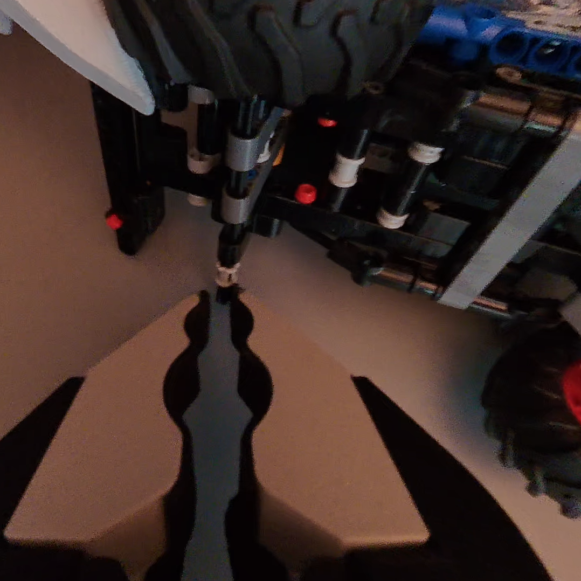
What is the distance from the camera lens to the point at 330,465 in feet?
0.243

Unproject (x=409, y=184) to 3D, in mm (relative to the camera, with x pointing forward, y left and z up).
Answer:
(111, -26, 23)

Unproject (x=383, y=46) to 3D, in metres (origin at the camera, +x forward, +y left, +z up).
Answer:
(0.073, -0.013, 0.036)

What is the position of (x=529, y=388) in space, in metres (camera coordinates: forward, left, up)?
(0.133, -0.065, -0.029)

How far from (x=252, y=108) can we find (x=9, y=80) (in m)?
0.145

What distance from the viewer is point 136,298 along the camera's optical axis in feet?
0.511

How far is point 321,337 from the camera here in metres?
0.159

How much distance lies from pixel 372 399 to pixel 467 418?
0.081 m

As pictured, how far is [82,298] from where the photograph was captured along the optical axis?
153 mm

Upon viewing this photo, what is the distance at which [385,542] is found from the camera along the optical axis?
0.207 ft

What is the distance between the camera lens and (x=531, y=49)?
9.9 centimetres

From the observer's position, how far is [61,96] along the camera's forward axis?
17.3 cm

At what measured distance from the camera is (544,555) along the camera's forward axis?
5.84 inches

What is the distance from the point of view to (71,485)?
0.205 feet
